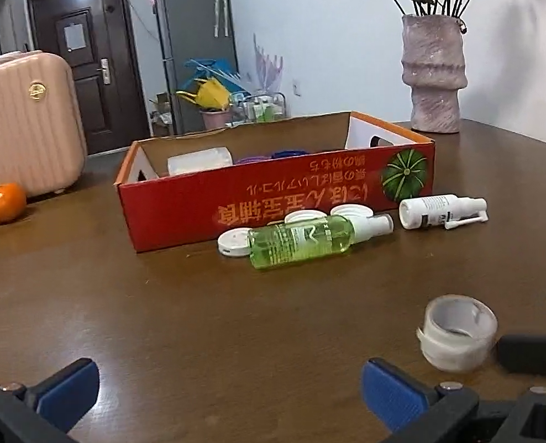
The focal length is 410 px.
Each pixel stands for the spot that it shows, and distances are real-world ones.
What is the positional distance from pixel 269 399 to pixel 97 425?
9.7 centimetres

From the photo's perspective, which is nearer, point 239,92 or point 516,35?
point 516,35

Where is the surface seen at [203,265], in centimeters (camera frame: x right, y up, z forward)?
(-6.0, -3.8, 35.3)

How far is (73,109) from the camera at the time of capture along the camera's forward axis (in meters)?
0.597

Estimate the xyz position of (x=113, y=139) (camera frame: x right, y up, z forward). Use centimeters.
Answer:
(-188.5, 101.4, 461.5)

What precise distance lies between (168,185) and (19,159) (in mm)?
369

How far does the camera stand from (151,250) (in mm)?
385

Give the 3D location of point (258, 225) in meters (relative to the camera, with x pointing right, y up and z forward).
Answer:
(-0.014, -0.003, 0.403)

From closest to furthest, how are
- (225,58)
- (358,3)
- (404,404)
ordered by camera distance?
(404,404) < (358,3) < (225,58)

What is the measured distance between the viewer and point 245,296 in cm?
30.3

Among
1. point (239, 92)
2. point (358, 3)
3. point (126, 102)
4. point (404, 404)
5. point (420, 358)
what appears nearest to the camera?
point (404, 404)

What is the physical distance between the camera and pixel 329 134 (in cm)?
61.7

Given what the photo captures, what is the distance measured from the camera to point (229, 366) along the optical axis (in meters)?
0.234

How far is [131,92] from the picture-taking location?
14.704 ft

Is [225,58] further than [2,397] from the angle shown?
Yes

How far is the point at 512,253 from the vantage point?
32.9 cm

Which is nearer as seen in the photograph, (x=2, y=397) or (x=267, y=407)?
(x=2, y=397)

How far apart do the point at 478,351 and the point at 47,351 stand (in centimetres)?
28.2

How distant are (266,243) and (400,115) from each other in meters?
1.106

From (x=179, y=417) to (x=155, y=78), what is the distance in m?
4.835

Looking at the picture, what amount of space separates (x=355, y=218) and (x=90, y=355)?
239 millimetres

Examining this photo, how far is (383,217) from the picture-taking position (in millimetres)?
361

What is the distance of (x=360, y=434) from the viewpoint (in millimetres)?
180
